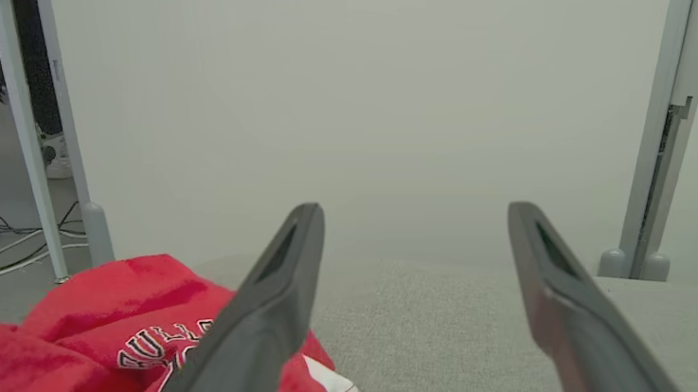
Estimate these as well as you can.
Depth to the spot at (491, 327), please. I need it in cm. Leave out the unit.
=> 36.6
I'd like to know which is nearer the camera: the spot at (61, 256) or the spot at (388, 151).
=> spot at (388, 151)
Who's farther from the camera here, the spot at (442, 116) or the spot at (134, 336)?
=> spot at (442, 116)
